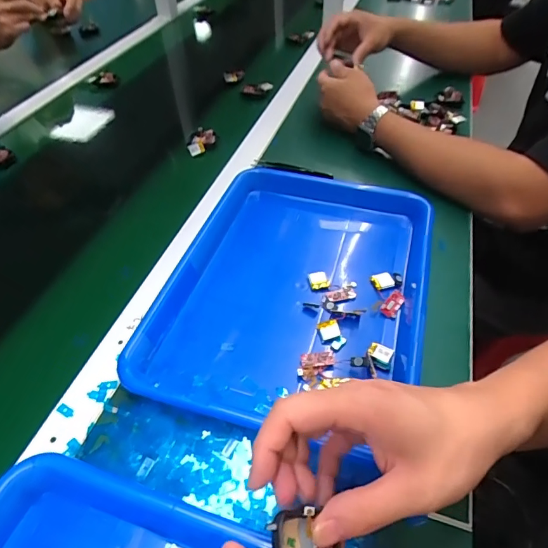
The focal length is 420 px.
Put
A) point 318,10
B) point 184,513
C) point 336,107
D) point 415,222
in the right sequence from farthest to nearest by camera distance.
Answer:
1. point 318,10
2. point 336,107
3. point 415,222
4. point 184,513

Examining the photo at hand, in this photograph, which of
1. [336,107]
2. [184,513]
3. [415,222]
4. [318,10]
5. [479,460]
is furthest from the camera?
[318,10]

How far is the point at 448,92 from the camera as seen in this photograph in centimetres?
69.0

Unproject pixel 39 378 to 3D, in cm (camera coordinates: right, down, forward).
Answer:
(-78.9, 35.3, 139.8)

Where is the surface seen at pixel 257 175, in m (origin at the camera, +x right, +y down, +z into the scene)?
(-0.022, -0.129, 0.541)

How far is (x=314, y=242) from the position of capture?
1.862 feet

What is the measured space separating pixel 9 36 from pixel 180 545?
0.962 metres

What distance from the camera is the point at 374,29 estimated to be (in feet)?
2.224

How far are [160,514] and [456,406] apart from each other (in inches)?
8.09

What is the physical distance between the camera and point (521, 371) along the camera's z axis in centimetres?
28.3

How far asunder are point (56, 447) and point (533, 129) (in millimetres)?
718

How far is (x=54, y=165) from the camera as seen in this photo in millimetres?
1206

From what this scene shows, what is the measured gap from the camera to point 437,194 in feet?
1.732

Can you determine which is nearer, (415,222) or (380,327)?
(380,327)

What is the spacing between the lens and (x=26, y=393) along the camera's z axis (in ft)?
4.489

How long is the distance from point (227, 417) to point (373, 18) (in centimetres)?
64.3

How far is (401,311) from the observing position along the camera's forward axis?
0.417 metres

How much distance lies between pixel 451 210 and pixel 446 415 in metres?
0.367

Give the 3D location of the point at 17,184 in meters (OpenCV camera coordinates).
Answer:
(-0.728, -0.255, 1.179)

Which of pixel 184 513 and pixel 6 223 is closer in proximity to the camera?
pixel 184 513

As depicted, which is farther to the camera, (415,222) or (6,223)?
(6,223)

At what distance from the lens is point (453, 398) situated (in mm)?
237

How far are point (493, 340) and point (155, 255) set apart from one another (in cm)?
121.3
